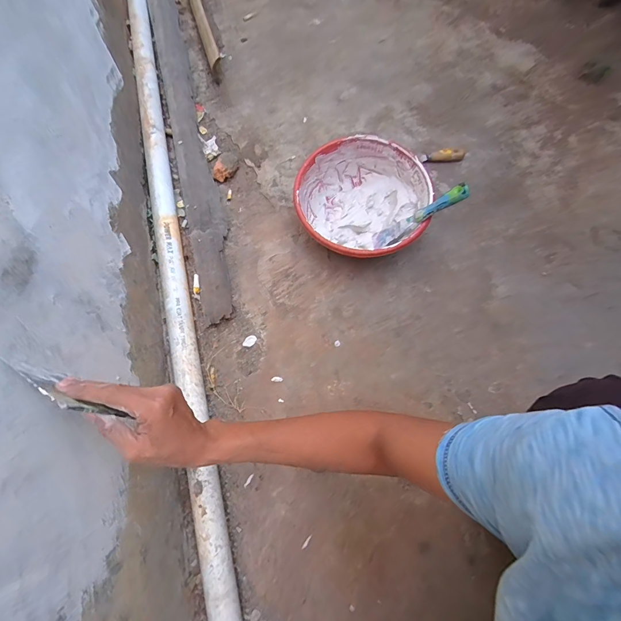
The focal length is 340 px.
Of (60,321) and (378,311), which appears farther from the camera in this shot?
(378,311)

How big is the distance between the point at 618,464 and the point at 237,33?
1186 millimetres

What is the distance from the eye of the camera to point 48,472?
324mm

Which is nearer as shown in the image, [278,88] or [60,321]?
[60,321]

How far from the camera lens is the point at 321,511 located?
56.9 centimetres

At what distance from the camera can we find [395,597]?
54.0 cm

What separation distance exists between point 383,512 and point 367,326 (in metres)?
0.319

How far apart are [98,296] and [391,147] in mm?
586

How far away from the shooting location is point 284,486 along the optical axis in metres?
0.578

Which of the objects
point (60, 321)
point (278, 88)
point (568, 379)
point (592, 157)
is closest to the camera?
point (60, 321)

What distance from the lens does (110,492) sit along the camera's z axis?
0.403 metres

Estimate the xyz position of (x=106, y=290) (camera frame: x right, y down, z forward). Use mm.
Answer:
(-295, -29, 493)

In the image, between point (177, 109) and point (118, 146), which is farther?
point (177, 109)

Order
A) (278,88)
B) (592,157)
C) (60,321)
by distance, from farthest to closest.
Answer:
(278,88) → (592,157) → (60,321)

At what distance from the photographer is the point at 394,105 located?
0.827 meters

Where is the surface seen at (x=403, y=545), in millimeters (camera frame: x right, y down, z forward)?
(152, 384, 557)

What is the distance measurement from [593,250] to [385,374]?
0.500 m

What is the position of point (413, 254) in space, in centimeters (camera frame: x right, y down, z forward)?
(21.2, -11.5, 70.1)

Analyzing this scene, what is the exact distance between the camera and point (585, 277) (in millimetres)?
676

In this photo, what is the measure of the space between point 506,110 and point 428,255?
0.433 meters

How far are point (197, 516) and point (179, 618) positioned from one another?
125 millimetres

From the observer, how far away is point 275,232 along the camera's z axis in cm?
72.9

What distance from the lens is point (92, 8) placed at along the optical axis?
687 millimetres
